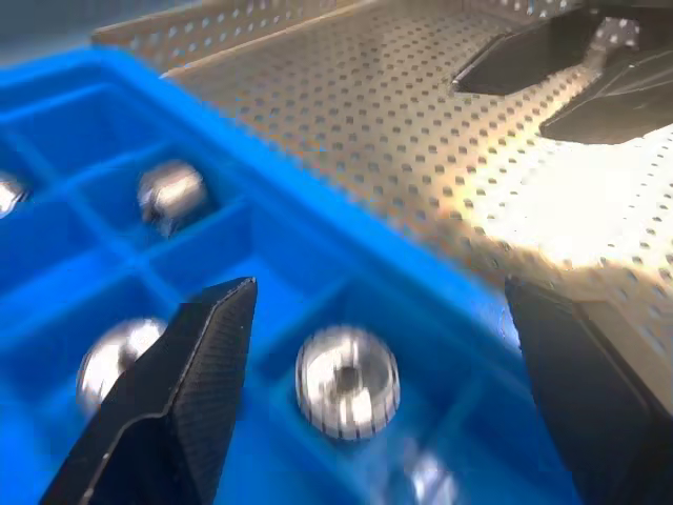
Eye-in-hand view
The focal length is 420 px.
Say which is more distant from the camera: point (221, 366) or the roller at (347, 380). roller at (347, 380)
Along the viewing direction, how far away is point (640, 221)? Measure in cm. 24.8
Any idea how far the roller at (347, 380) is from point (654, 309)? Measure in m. 0.168
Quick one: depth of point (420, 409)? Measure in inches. 5.9
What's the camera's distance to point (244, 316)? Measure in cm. 9.4
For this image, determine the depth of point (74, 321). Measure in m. 0.140
